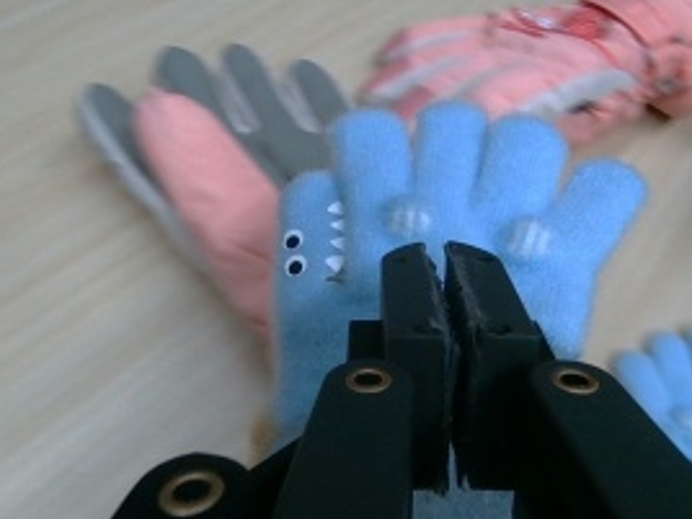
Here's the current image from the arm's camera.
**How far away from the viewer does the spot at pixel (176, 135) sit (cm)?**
21.4

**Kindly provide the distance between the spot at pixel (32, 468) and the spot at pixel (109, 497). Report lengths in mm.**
29

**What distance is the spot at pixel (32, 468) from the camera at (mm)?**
201

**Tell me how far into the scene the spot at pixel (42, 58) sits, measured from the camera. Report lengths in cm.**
29.9

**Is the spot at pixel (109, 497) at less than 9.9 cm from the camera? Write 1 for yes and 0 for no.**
0

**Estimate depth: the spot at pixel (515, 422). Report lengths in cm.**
7.8

